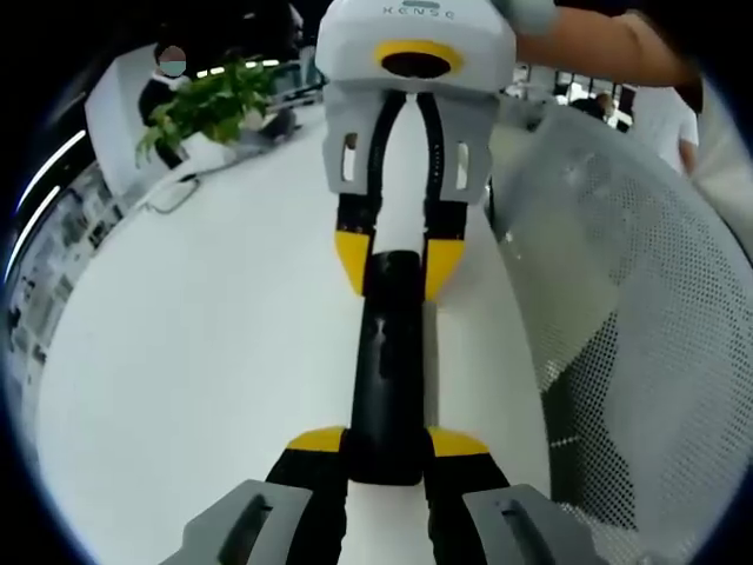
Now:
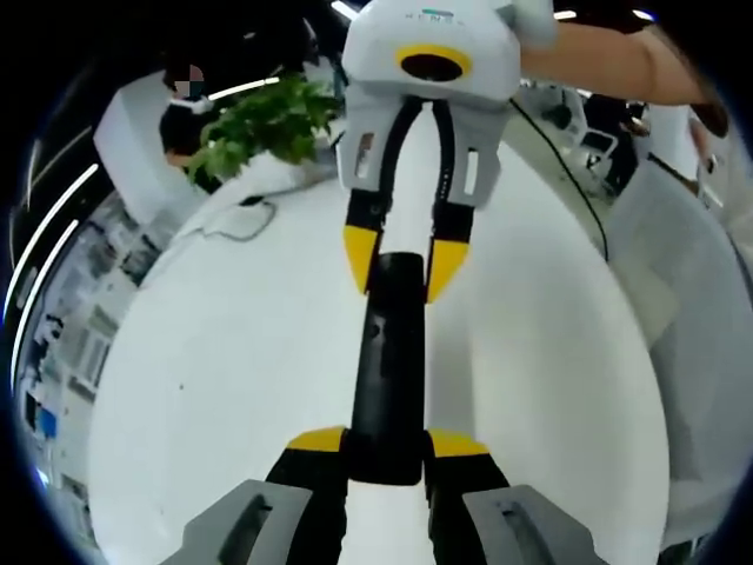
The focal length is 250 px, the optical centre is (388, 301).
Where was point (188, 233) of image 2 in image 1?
[139, 206]
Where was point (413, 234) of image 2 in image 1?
[277, 204]
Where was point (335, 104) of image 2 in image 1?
[267, 87]
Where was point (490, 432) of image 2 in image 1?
[249, 405]
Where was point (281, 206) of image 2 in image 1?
[205, 183]
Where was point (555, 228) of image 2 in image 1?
hidden
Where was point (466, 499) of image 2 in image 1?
on the gripper
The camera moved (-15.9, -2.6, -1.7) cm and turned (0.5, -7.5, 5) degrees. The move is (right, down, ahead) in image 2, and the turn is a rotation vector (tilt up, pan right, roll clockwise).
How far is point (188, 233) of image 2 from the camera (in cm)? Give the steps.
Match in image 1: (139, 206)
Lens distortion: too large to triangulate
Depth: about 61.7 cm
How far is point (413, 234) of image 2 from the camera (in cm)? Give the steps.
Match in image 1: (277, 204)
Lens distortion: too large to triangulate
Depth: about 34.0 cm
